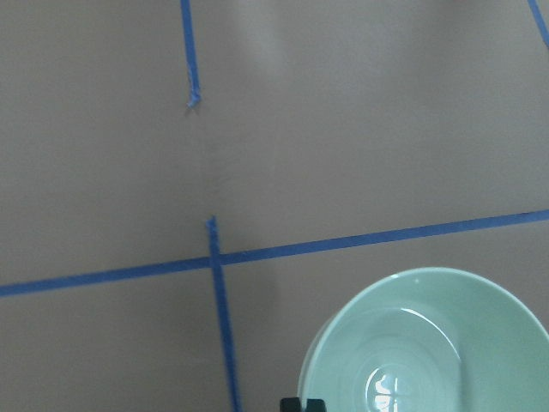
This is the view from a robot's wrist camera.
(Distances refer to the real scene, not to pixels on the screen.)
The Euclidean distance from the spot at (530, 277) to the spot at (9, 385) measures 46.9 centimeters.
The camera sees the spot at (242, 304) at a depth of 35.3 centimeters.
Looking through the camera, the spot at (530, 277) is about 37.2 centimeters away.
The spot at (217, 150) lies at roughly 39.2 centimeters from the camera.
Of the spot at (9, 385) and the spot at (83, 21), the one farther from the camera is the spot at (83, 21).
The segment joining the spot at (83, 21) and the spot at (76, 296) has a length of 28.9 centimeters.
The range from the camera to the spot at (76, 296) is 34.9 centimeters.
